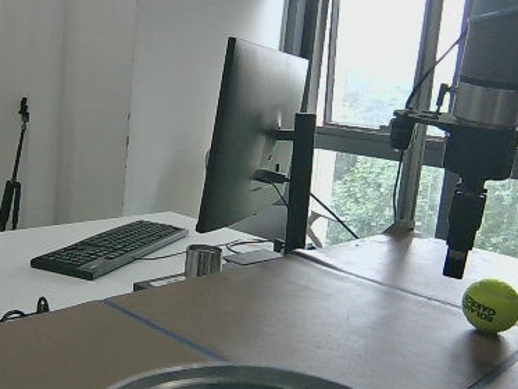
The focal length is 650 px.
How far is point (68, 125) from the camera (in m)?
2.638
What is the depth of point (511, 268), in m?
1.141
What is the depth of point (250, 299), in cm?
85.7
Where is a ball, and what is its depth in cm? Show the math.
Location: (492, 303)
Edges: (491, 279), (491, 332)
Apparent size = 332 − 279 = 53 px
Real size ≈ 6.4 cm
Distance = focal length × real size / apparent size = 650 × 6.4 / 53 = 78.5 cm
